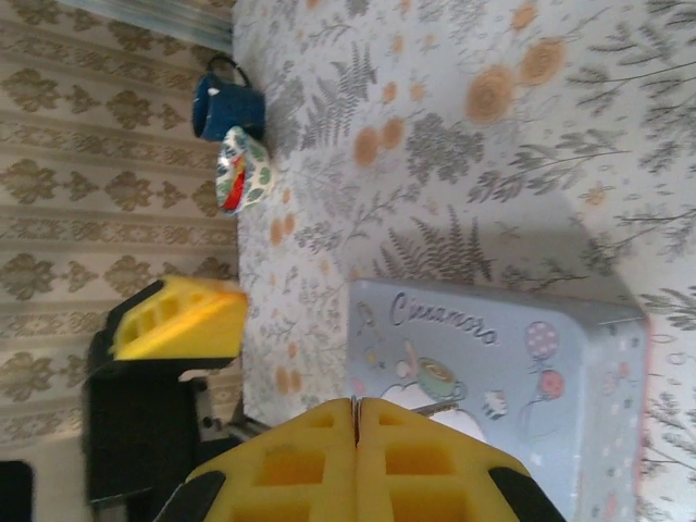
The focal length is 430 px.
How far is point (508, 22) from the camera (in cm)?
29.3
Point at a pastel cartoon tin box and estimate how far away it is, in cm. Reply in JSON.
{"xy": [542, 372], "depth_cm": 19.1}
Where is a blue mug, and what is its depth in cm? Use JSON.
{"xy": [225, 106], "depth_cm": 58.1}
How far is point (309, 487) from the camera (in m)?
0.06
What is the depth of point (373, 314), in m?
0.29
